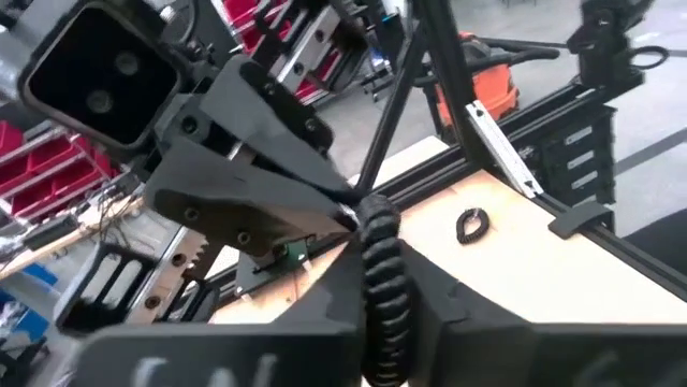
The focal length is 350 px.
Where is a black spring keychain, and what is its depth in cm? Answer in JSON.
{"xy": [473, 214], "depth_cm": 45.5}
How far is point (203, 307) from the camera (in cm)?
17.0
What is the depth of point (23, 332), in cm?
246.2
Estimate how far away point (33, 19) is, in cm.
12.7
